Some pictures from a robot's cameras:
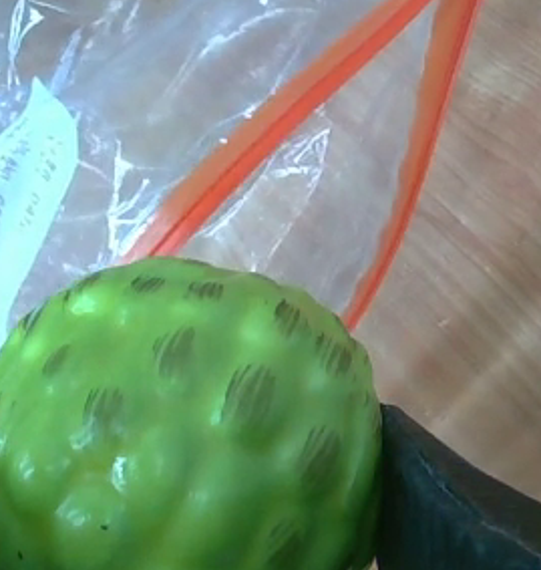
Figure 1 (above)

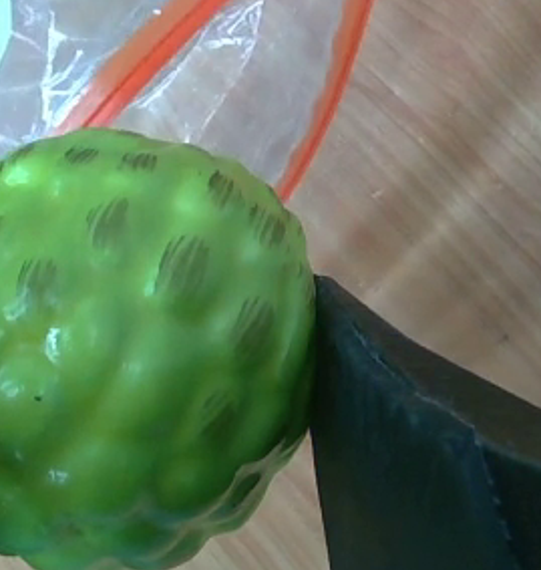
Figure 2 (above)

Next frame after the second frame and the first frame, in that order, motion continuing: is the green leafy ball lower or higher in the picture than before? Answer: Lower.
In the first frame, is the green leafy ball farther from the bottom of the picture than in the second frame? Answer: No.
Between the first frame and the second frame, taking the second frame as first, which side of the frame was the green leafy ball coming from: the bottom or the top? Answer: The top.
